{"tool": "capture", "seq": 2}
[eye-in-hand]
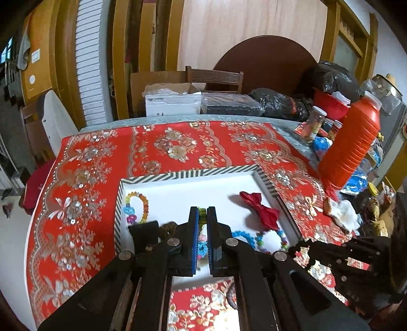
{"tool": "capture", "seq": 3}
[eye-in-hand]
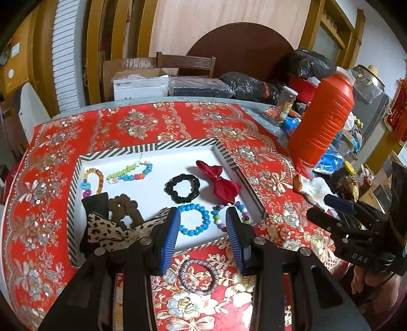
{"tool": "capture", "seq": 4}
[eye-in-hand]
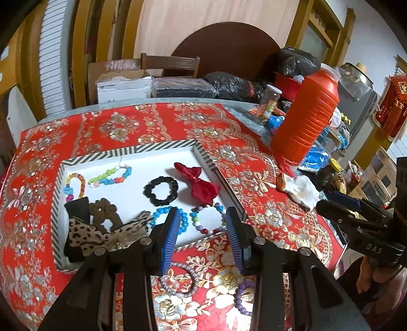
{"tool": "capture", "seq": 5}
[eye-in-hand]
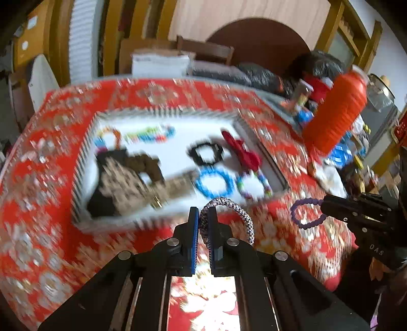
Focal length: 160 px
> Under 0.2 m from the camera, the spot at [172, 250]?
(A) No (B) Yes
B
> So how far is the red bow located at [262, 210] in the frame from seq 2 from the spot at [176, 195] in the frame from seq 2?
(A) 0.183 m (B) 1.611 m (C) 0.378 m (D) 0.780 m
A
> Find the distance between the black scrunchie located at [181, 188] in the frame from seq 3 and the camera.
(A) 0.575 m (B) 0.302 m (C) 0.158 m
B
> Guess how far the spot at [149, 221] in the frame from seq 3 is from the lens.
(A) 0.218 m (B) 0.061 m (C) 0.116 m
A
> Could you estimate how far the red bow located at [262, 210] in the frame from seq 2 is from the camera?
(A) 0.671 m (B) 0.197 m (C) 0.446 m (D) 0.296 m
D
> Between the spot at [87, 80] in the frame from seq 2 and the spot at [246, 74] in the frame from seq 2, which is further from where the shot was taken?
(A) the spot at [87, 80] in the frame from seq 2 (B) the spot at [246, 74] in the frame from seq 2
B
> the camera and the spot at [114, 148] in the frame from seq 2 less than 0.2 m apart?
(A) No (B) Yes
A
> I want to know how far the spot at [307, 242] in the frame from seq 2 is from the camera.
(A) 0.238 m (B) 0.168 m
B
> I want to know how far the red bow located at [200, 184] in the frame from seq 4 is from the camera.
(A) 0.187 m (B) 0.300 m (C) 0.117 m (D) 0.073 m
B
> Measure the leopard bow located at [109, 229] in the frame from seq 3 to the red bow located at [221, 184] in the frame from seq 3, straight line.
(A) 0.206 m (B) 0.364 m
A
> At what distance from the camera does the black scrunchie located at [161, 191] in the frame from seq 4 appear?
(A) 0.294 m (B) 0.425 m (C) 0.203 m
A
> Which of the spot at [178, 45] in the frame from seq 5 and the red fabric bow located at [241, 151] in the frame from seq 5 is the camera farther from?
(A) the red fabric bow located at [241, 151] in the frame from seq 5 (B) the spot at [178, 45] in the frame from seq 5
B
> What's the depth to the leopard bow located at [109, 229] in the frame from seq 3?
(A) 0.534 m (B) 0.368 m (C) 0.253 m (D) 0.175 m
D
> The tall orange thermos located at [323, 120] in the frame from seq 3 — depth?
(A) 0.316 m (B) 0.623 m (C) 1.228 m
A
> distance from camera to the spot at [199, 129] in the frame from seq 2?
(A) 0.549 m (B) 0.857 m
A
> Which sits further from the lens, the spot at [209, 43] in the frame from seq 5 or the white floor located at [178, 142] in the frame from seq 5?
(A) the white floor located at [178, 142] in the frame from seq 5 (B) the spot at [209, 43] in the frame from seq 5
B
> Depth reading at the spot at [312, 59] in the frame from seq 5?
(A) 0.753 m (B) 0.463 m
A
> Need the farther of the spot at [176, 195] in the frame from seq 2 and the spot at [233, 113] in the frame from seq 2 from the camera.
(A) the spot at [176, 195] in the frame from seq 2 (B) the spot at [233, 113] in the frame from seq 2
B
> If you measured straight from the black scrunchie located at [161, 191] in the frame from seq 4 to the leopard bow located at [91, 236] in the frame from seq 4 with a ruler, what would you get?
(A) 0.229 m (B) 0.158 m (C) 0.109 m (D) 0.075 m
B
